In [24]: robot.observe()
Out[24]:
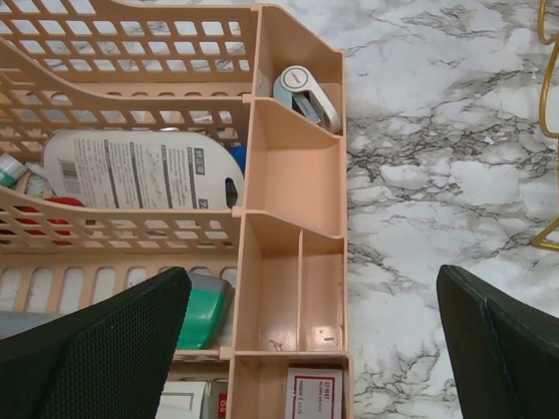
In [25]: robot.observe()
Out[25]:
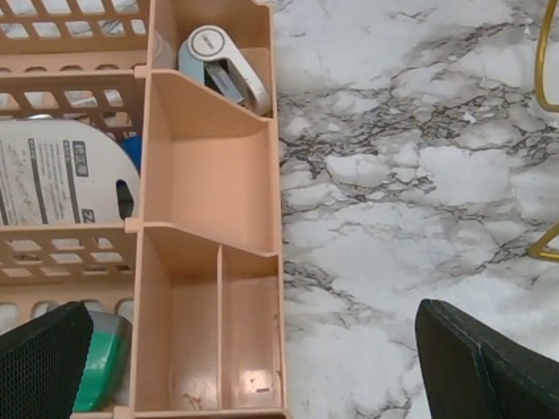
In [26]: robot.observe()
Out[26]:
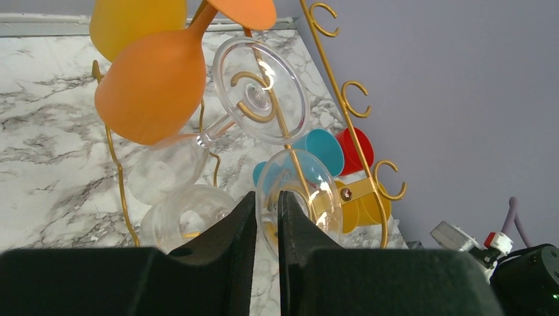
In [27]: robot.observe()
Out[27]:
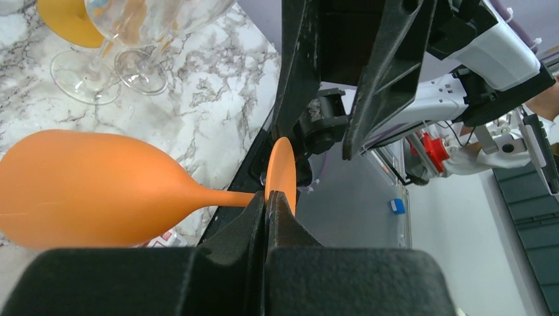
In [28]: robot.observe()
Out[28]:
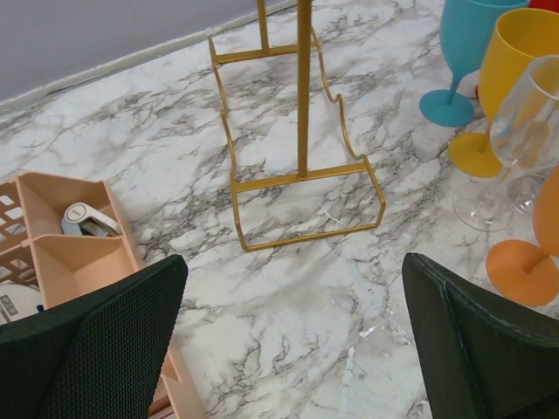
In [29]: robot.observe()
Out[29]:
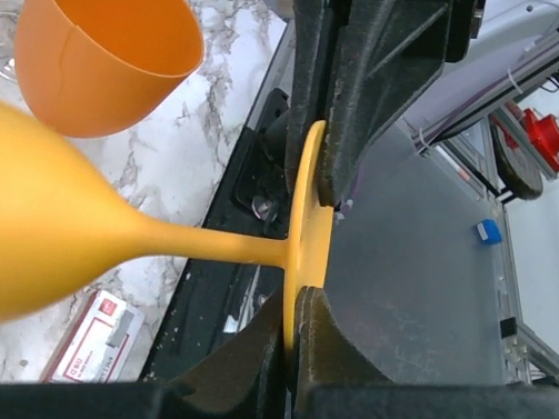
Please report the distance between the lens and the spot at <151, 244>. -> 5.5 inches.
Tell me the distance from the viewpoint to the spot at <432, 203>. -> 29.9 inches.
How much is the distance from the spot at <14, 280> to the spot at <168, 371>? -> 9.6 inches.
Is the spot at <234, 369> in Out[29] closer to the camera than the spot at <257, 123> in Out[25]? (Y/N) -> Y.
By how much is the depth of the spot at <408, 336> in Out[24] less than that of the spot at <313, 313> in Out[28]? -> 2.6 inches.
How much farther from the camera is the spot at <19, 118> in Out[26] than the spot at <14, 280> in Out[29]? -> 9.5 inches.
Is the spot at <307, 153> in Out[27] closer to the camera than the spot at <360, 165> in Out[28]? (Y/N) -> N.
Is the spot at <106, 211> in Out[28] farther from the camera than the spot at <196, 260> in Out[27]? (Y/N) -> Y.
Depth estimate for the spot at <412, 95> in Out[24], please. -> 15.1 inches.
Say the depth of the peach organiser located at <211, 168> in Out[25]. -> 12.9 inches.
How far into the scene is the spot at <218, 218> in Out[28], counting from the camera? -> 17.4 inches.
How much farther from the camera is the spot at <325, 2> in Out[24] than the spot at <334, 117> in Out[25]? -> 2.4 inches.
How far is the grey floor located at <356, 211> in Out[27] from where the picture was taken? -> 26.2 inches.
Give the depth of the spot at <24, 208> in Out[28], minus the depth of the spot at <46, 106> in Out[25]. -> 2.2 inches.
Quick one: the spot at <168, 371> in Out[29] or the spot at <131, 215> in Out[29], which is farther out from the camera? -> The spot at <168, 371> in Out[29].
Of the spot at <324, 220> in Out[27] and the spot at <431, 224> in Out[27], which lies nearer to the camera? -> The spot at <324, 220> in Out[27].
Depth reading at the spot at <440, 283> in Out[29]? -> 26.1 inches.
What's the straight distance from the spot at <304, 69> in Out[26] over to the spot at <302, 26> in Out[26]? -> 6.3 inches.
